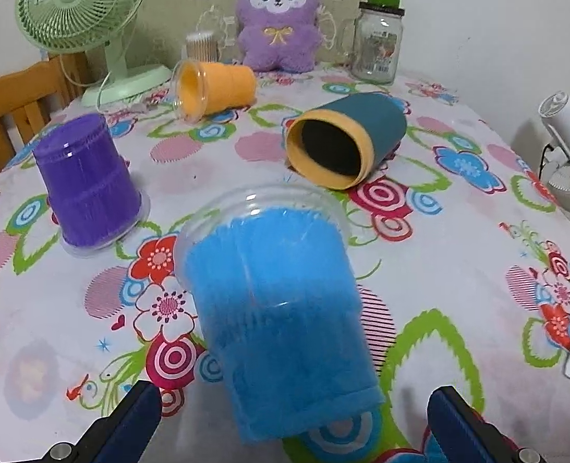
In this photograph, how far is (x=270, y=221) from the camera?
4.17 inches

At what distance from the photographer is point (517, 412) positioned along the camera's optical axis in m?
0.12

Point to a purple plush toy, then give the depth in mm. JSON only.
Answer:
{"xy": [278, 16], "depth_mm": 444}

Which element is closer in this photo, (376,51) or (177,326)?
(177,326)

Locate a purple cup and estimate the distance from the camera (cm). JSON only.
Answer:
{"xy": [89, 184], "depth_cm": 17.3}

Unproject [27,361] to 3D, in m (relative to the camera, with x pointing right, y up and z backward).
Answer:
(-0.155, -0.067, -0.134)

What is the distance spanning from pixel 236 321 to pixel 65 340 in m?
0.13

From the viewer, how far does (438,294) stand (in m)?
0.17

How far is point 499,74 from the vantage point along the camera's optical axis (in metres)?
0.56

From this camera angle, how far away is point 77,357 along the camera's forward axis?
13.9 centimetres

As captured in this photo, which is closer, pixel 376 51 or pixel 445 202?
pixel 445 202

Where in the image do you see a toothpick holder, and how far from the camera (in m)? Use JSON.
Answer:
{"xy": [202, 46], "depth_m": 0.514}

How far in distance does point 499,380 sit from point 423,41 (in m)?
0.66

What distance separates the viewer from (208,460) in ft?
0.35

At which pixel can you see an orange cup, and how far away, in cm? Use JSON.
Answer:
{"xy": [210, 84], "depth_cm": 30.9}

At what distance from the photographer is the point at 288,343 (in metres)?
0.09

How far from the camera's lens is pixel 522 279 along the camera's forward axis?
18.2cm

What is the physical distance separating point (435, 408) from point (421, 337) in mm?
62

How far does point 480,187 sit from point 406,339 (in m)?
0.19

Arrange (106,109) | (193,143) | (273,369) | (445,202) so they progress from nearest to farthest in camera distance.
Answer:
(273,369) → (445,202) → (193,143) → (106,109)

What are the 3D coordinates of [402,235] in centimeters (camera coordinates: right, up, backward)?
(7.9, -0.1, -20.8)
